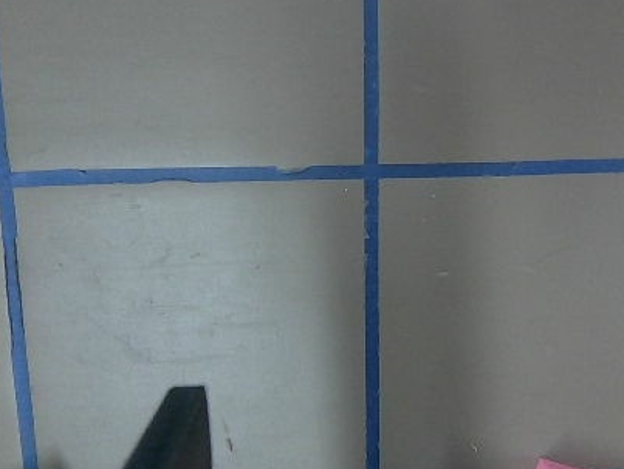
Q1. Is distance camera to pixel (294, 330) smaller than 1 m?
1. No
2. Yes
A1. 2

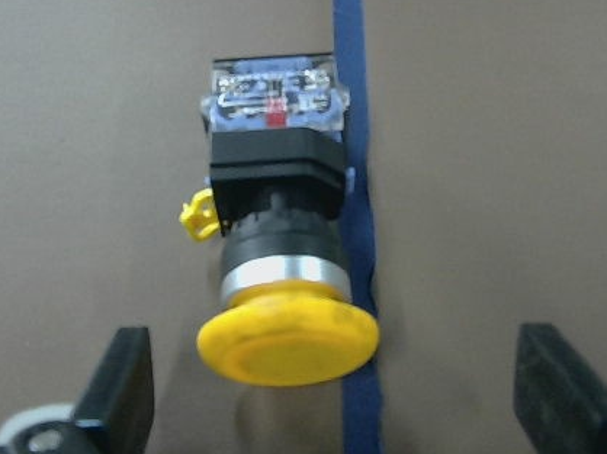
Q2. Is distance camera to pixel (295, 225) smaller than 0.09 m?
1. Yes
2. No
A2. 2

